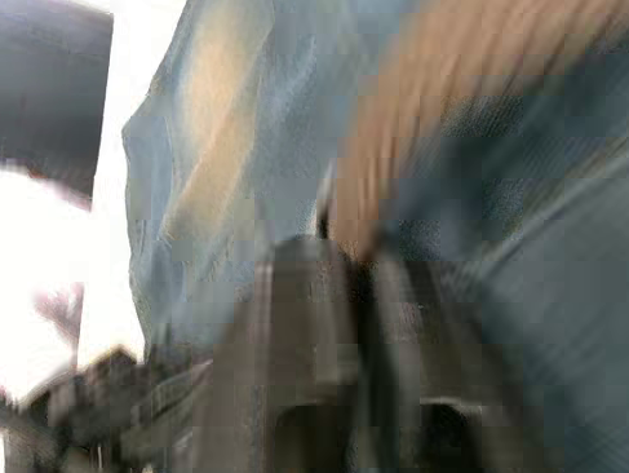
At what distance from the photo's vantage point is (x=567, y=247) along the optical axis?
0.275 feet

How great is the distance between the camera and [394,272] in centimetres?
7.0

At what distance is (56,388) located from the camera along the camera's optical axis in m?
0.181

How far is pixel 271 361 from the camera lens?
60 mm

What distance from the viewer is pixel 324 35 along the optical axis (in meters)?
0.196

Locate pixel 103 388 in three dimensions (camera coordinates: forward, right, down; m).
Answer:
(0.182, -0.076, 0.055)

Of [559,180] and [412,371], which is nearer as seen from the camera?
[412,371]

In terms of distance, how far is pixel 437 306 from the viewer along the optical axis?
0.217 feet

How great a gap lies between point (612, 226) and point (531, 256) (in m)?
0.014

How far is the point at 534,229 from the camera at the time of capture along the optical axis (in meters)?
0.088

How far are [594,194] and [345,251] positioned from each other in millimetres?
42

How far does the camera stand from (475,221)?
0.309ft

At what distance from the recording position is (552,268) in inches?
3.34

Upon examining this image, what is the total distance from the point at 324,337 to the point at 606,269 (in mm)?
48

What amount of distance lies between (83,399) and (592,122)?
0.179m

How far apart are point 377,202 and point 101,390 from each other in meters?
0.148

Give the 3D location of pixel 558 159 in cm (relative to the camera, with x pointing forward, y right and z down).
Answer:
(8.5, 4.1, -1.3)

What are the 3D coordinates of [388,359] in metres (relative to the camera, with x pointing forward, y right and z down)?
(0.062, 0.009, 0.015)

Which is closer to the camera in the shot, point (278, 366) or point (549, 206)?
point (278, 366)
